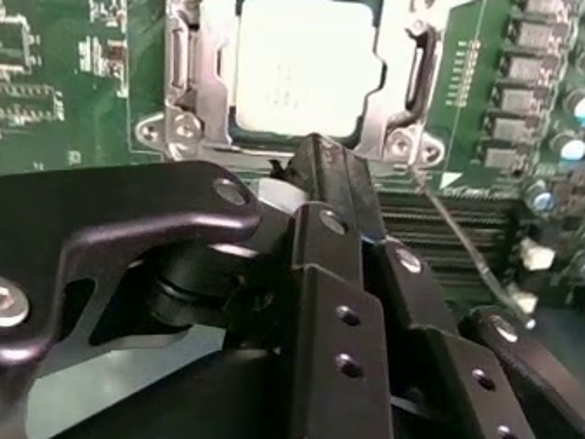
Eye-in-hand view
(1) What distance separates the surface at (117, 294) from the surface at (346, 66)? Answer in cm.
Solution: 12.6
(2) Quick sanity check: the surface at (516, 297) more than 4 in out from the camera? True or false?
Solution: true
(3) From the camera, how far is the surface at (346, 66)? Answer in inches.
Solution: 8.2
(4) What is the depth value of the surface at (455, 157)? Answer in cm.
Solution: 23.5
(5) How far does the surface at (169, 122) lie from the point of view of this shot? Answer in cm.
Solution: 21.9
